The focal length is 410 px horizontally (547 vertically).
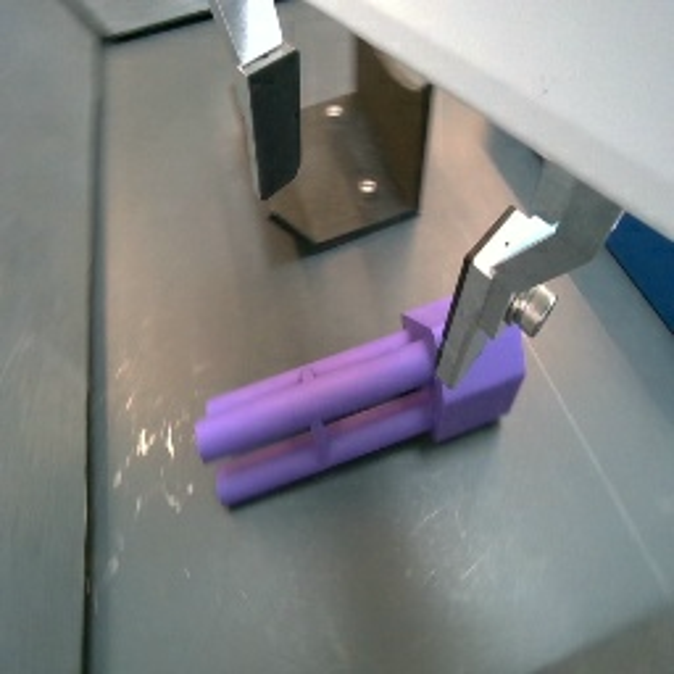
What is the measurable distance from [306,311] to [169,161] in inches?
6.66

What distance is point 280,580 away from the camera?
192 mm

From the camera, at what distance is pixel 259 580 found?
19.2cm

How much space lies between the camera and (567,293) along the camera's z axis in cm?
25.6

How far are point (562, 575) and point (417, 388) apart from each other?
0.297 feet

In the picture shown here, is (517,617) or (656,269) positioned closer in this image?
(517,617)

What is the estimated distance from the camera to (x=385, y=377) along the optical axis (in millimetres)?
188

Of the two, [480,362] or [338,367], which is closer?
[480,362]

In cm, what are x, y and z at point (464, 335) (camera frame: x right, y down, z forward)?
(4.0, -0.1, 12.2)

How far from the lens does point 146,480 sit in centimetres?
21.7

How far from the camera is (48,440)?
204 mm

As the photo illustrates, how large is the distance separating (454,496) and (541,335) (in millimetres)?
96

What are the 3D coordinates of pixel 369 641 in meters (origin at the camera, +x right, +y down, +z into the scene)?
(0.018, 0.099, 0.179)

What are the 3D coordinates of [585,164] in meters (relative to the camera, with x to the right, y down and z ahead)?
(0.038, -0.019, 0.061)

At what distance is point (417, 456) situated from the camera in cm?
21.5

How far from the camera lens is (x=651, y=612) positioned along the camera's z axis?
0.178m

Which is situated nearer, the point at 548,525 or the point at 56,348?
the point at 548,525

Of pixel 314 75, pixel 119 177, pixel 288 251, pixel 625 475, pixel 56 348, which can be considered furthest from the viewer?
pixel 314 75

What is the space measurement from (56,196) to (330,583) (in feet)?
0.872

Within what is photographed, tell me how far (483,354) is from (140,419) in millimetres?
185

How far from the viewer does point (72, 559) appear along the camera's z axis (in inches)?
7.38

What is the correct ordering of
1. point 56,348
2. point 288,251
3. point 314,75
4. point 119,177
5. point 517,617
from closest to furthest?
point 517,617, point 56,348, point 288,251, point 119,177, point 314,75

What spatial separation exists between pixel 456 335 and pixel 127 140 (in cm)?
33.7
